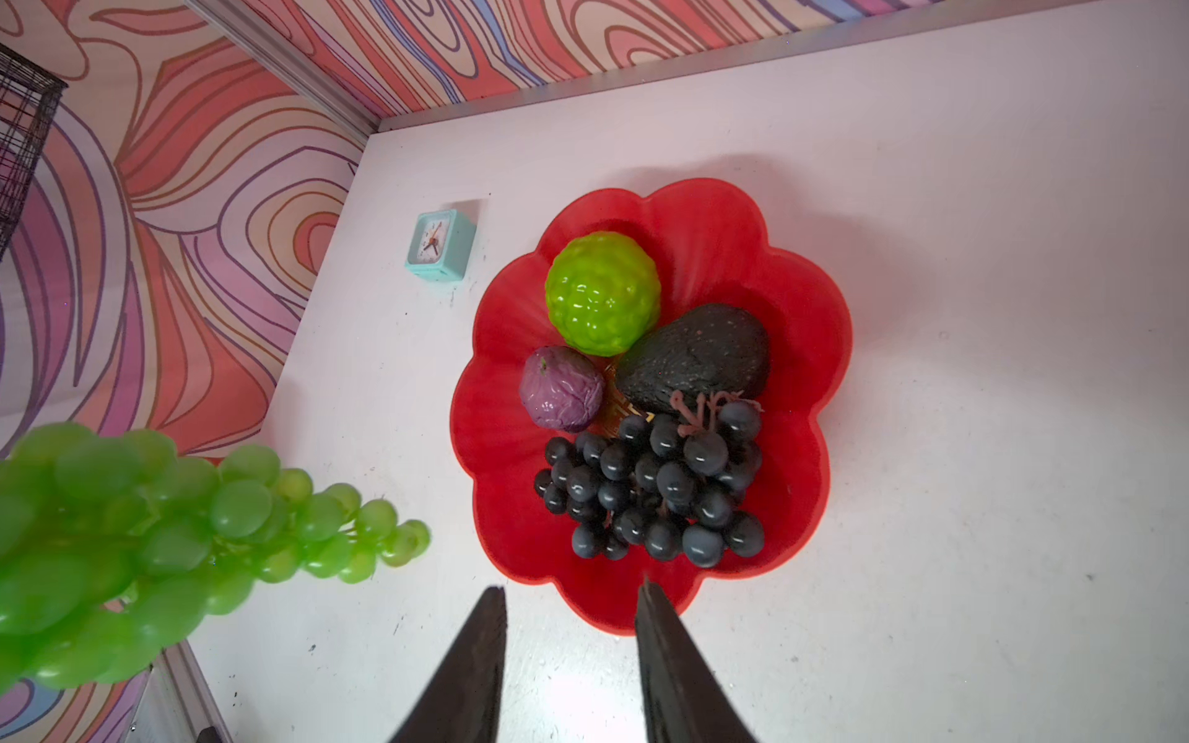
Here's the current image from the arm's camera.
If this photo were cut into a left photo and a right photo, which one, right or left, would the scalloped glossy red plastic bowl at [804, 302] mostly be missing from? left
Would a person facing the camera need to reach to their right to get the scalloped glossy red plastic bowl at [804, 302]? no
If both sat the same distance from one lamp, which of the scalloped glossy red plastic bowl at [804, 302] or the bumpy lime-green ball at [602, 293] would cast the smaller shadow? the bumpy lime-green ball
